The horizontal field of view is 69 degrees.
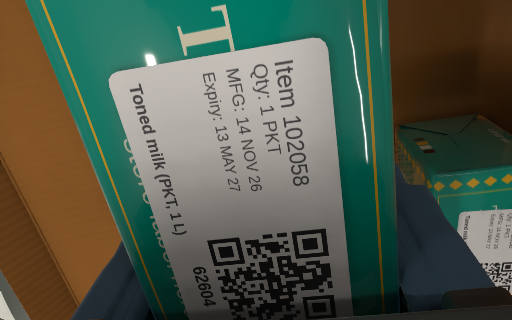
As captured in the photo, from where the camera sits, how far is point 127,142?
0.234 ft

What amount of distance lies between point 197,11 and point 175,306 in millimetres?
66

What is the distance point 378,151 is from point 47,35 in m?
0.062

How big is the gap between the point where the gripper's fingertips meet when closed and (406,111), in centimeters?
15.7

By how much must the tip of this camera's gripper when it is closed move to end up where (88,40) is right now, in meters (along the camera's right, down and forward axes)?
(-0.039, -0.034, -0.089)

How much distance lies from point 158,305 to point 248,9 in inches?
2.75

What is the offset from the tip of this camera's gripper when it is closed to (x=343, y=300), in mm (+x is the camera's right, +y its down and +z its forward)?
(9, 17, -70)

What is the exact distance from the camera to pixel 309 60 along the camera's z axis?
0.200 feet

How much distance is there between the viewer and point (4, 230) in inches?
11.17

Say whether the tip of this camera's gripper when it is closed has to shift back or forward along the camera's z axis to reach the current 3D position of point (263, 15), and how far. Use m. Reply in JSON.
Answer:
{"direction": "back", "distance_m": 0.093}

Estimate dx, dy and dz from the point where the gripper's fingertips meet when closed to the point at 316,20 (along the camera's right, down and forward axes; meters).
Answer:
(0.000, -0.036, -0.093)

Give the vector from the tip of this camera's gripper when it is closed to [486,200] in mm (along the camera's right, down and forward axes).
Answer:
(115, 8, 50)

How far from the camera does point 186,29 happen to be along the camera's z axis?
0.061m

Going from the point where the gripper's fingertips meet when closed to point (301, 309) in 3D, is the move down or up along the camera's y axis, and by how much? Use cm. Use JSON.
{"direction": "down", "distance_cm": 2.0}

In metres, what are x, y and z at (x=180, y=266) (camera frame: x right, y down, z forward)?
(-0.017, 0.023, 0.082)

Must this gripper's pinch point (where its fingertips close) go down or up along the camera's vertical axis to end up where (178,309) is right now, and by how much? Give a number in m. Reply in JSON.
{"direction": "down", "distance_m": 0.022}

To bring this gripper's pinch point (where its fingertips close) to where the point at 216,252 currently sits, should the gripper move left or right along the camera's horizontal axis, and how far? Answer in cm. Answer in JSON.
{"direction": "left", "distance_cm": 1.8}

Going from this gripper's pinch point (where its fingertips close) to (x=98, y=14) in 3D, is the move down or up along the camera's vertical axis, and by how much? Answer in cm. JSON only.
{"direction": "up", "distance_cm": 3.8}

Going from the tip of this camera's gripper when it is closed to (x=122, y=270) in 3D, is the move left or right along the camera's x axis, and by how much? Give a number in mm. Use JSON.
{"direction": "left", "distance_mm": 46}

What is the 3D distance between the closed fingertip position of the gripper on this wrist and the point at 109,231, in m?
0.206
